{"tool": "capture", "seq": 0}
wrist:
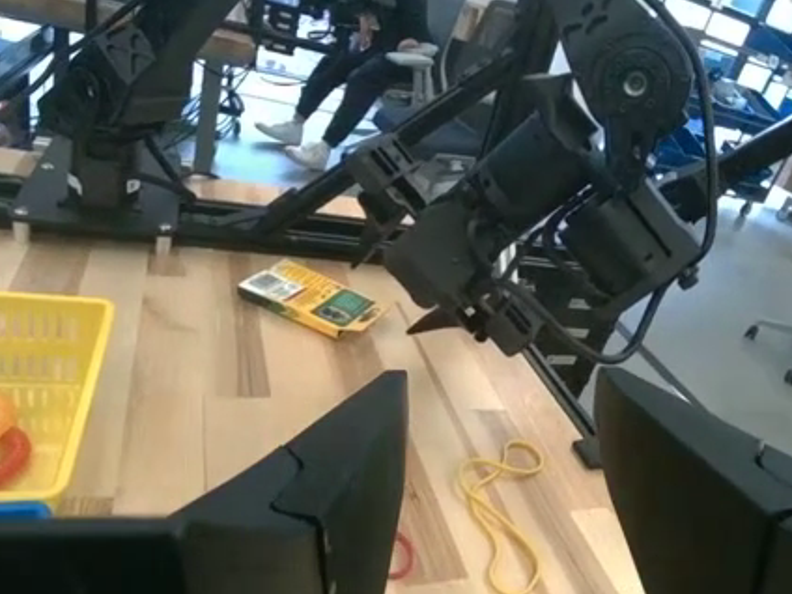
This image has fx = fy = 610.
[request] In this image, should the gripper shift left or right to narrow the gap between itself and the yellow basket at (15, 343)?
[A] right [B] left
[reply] [B]
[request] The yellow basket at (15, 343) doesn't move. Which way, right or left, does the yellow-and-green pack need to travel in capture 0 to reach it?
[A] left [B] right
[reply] [A]
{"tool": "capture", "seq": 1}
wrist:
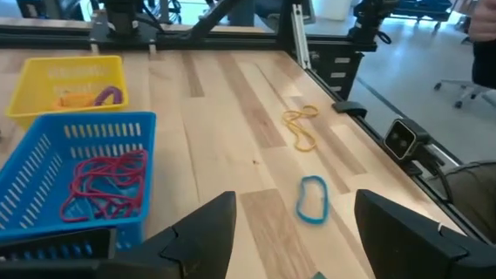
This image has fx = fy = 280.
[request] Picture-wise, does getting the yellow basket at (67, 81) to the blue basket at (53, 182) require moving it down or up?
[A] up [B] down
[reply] [B]
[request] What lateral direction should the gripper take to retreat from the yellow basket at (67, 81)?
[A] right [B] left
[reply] [A]
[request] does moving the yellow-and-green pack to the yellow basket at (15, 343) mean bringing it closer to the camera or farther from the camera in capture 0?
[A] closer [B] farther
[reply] [A]
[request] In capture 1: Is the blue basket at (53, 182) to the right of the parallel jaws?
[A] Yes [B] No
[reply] [B]
